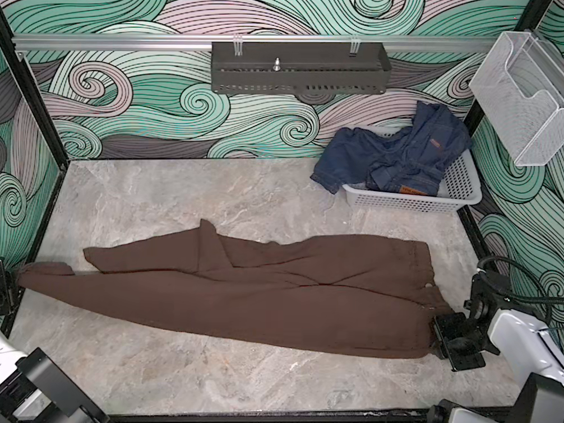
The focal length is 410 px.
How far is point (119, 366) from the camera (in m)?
0.850
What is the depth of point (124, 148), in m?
1.263
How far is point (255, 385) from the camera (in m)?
0.827
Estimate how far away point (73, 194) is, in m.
1.162
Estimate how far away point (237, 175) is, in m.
1.224
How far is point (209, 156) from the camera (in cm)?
128.7
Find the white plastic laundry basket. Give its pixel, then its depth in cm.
(461, 185), 110.5 cm
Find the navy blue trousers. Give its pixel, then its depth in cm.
(411, 159), 116.1 cm
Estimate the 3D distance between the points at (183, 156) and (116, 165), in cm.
20.7
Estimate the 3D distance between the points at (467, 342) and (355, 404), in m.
0.248
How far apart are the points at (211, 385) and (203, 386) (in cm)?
1.6
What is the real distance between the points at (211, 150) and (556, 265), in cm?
91.4
